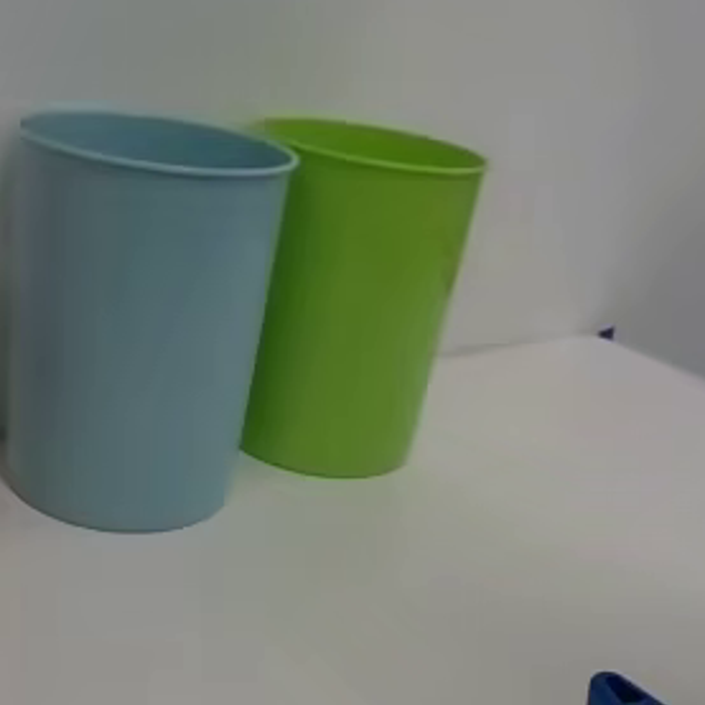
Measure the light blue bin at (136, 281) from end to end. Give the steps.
True span: about 26.2 cm
Endpoints: (82, 525), (163, 121)
Span in pixels = sqrt((163 - 82)^2 + (525 - 121)^2) = 412 px
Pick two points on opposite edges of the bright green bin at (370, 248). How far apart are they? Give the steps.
True span: about 25.0 cm
Endpoints: (354, 474), (373, 128)
Span in pixels = sqrt((373 - 354)^2 + (474 - 128)^2) = 347 px
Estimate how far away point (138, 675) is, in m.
0.48
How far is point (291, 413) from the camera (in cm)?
68.0
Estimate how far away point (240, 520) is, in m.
0.63
